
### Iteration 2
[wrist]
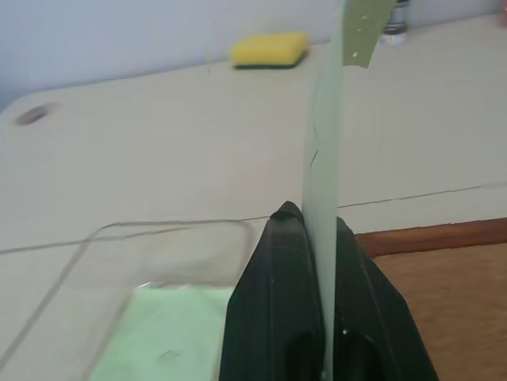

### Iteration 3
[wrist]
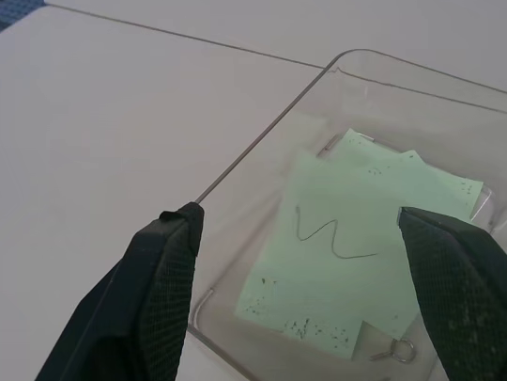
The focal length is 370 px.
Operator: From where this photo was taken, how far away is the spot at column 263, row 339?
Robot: 0.156 m
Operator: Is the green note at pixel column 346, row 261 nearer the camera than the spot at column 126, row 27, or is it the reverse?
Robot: The green note at pixel column 346, row 261
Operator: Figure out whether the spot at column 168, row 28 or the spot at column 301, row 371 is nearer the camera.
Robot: The spot at column 301, row 371
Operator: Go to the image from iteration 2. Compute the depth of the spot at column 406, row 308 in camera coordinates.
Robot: 0.064 m
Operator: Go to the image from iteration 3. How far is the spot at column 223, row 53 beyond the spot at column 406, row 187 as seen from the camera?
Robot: 0.104 m
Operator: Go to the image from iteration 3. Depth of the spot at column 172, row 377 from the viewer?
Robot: 0.076 m
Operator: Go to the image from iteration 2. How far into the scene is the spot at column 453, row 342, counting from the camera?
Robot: 0.172 m
